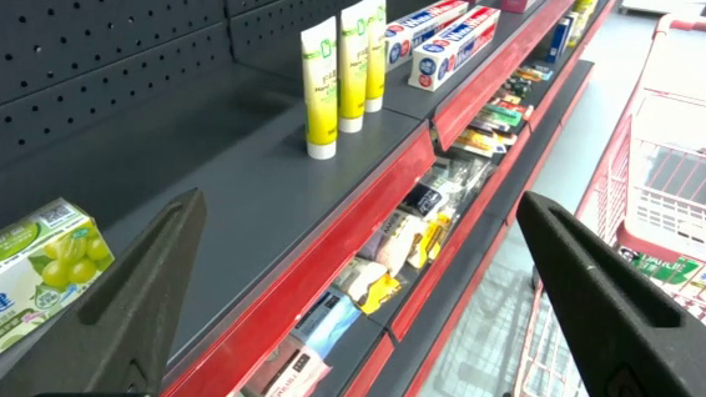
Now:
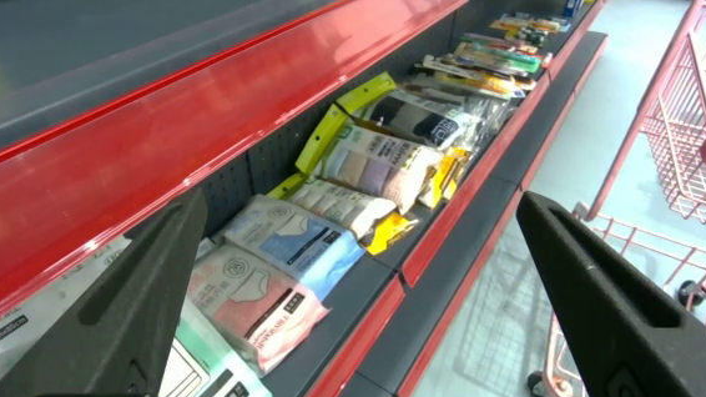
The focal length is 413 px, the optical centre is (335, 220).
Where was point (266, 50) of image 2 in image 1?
[293, 277]
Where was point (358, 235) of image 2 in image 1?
[354, 298]
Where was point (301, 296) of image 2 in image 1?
[307, 357]
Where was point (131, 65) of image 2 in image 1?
[222, 320]
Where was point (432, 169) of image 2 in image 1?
[418, 235]
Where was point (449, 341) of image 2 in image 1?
[437, 369]
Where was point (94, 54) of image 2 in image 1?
[196, 302]
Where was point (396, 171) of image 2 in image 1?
[387, 239]
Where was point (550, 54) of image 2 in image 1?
[531, 106]
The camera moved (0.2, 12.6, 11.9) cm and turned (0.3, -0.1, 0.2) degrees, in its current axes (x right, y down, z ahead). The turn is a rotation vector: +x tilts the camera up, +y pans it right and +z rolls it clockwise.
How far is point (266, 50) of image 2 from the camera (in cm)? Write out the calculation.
Same point in image 1: (293, 277)
Lens distortion: small
With the camera's turn undone = (293, 277) rotated by (-0.3, 0.1, -0.2) degrees = (294, 279)
Parallax in y = 279 − 50 = 229 px
Pixels from centre = 279 − 220 = 59 px
Depth = (focal length × move down − pixels from centre × move ahead) / parallax = (413 × 12.6 − 59 × 11.9) / 229 = (5203.8 − 702.1) / 229 = 4501.7 / 229 = 19.7 cm
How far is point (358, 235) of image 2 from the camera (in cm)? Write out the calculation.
Same point in image 1: (354, 298)
Lens distortion: small
With the camera's turn undone = (354, 298) rotated by (-0.3, 0.1, -0.2) degrees = (355, 300)
Parallax in y = 300 − 235 = 65 px
Pixels from centre = 300 − 220 = 80 px
Depth = (focal length × move down − pixels from centre × move ahead) / parallax = (413 × 12.6 − 80 × 11.9) / 65 = (5203.8 − 952) / 65 = 4251.8 / 65 = 65.4 cm
